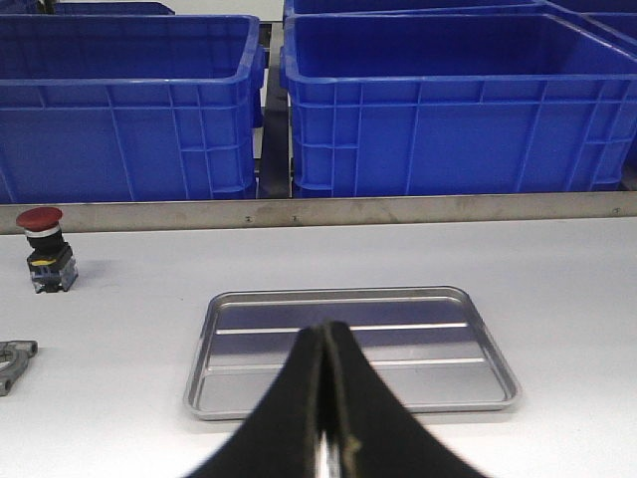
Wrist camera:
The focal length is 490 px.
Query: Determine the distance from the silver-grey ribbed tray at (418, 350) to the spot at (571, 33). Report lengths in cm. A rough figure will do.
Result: 58 centimeters
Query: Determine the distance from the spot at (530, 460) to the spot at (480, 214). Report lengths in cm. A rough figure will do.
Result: 35 centimeters
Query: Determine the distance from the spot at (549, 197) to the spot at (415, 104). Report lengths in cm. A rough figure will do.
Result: 21 centimeters
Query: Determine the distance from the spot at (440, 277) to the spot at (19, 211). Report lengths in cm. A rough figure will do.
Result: 49 centimeters
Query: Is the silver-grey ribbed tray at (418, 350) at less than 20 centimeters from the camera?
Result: No
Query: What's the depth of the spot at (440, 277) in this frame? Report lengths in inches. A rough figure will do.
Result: 20 inches
